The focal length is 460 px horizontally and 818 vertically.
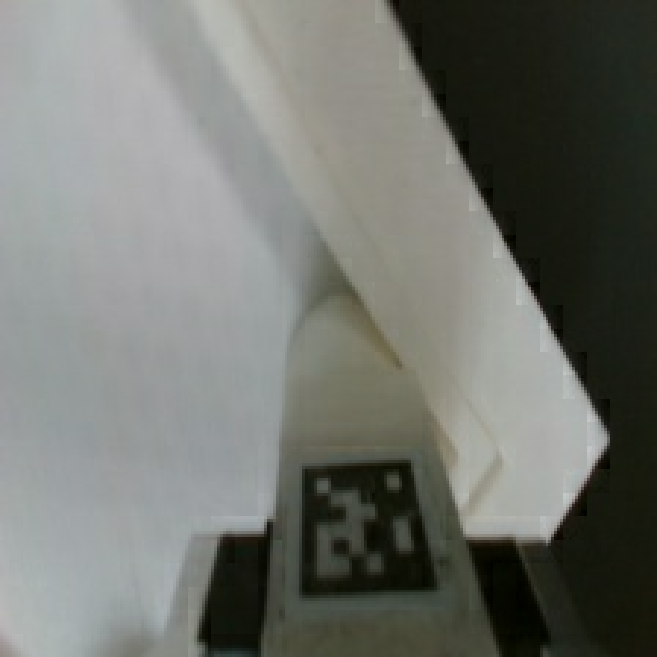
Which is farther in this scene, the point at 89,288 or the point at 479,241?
the point at 89,288

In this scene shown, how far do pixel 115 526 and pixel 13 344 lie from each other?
0.131 ft

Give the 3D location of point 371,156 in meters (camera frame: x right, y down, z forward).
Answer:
(0.008, -0.019, 0.095)

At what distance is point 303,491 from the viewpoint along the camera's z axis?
72mm

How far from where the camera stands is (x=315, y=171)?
9.5 centimetres

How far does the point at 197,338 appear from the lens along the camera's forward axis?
128 mm

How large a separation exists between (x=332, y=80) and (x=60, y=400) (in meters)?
0.093

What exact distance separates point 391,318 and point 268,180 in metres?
0.040

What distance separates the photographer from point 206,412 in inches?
5.22

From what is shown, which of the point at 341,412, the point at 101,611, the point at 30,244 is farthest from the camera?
the point at 101,611

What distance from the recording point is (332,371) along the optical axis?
93 mm

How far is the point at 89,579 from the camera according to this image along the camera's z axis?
141 millimetres

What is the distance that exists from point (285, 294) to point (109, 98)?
0.167 ft

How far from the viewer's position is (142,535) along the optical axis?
0.139 meters

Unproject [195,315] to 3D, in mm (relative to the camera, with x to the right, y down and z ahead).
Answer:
(-38, -1, 126)

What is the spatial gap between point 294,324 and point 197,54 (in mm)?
46

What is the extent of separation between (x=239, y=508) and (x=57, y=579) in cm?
5.7

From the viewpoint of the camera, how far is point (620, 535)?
15.6 centimetres

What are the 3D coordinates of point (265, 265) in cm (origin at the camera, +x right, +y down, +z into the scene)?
(-1.8, -0.9, 12.5)

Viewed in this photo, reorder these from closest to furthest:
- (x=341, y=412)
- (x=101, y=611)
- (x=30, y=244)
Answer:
(x=341, y=412), (x=30, y=244), (x=101, y=611)

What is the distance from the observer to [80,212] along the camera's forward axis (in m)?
0.119

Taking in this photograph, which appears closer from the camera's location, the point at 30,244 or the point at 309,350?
the point at 309,350

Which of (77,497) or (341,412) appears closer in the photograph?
(341,412)
